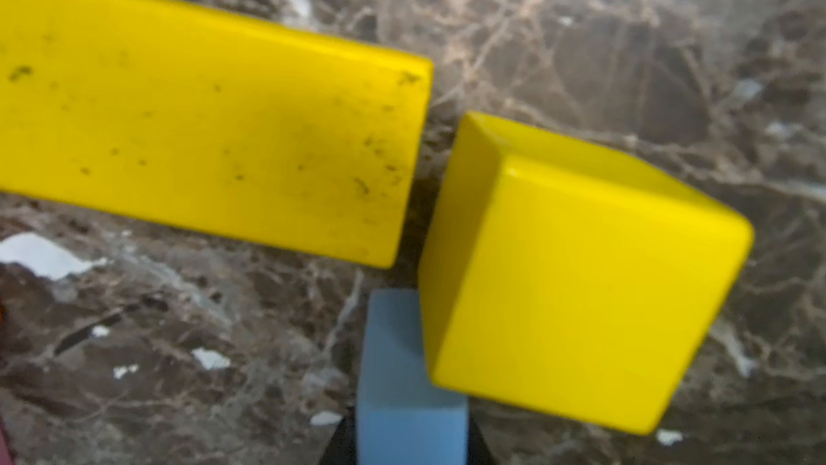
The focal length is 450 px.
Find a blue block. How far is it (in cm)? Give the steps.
Position in the image: (411, 419)
Opposite edges: (357, 441), (466, 441)
Apparent span = 466 - 357 = 109 px
Physical span: about 1.5 cm
Depth = focal length * physical span / apparent span = 450 * 1.5 / 109 = 6.2 cm
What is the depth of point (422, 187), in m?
0.080
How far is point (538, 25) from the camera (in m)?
0.073
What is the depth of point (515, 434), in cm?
9.6
